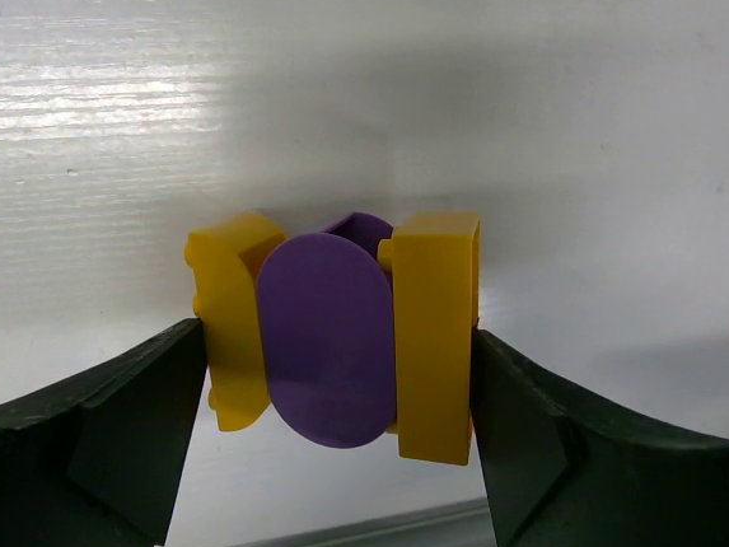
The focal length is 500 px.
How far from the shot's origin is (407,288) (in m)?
0.124

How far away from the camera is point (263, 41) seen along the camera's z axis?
0.158 m

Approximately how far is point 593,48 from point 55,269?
0.204 metres

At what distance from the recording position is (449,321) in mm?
124

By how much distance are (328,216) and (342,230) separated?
0.072 ft

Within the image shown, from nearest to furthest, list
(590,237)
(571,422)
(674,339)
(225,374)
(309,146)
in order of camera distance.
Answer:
(571,422)
(225,374)
(309,146)
(590,237)
(674,339)

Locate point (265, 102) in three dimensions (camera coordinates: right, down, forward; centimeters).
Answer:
(-3.3, -5.6, 16.4)

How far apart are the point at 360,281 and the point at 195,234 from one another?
1.91 inches

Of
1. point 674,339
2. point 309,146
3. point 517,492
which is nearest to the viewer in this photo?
point 517,492

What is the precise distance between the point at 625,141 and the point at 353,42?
4.39 inches

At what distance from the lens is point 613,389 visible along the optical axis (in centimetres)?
23.1

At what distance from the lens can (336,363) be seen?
5.36 inches

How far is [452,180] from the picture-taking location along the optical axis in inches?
7.28

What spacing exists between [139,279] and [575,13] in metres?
0.179

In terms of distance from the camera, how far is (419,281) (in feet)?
0.403

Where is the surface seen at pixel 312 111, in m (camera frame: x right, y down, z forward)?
(-0.018, -0.054, 0.168)

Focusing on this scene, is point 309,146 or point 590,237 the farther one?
point 590,237

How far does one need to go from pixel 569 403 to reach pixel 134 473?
0.086 meters

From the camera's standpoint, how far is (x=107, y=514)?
0.090 metres

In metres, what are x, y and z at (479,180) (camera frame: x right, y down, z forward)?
(0.042, -0.035, 0.187)

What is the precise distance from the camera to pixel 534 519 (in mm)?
93

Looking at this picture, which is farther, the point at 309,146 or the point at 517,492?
the point at 309,146
